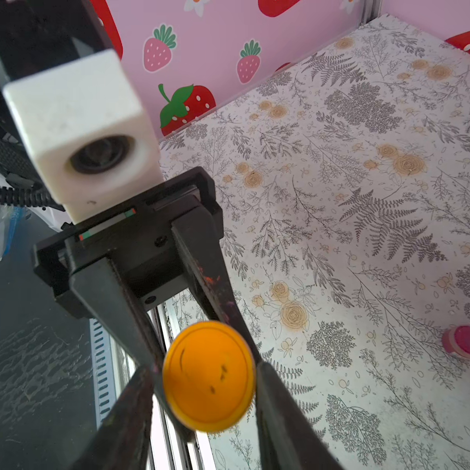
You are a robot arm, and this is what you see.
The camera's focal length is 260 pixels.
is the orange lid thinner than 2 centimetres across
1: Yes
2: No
2

